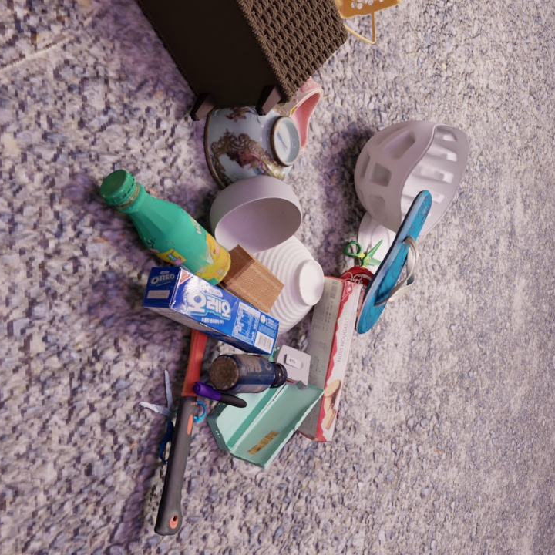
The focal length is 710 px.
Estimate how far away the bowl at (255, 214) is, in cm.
102.7
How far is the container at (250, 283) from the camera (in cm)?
104.3
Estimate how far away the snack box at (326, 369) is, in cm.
119.6
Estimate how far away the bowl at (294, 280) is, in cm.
115.7
